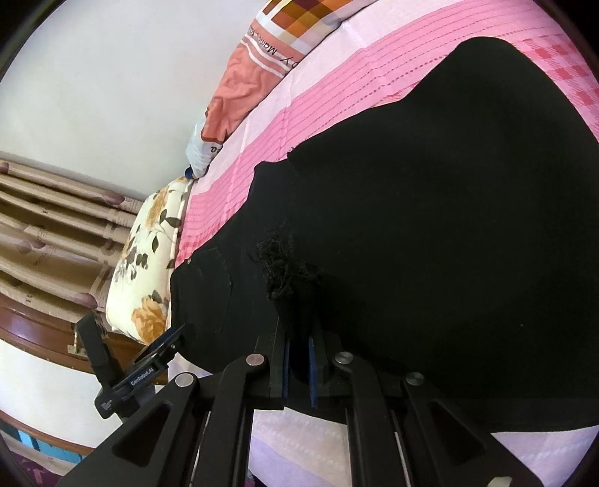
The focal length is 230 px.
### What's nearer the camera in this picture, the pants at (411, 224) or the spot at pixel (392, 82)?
The pants at (411, 224).

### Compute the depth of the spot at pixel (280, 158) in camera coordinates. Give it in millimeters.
267 millimeters.

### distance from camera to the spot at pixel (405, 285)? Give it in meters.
0.105 meters.

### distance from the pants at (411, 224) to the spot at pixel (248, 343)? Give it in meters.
0.174 meters.

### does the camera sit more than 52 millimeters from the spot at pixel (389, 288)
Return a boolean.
True

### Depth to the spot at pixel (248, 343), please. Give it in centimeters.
20.4 centimeters.

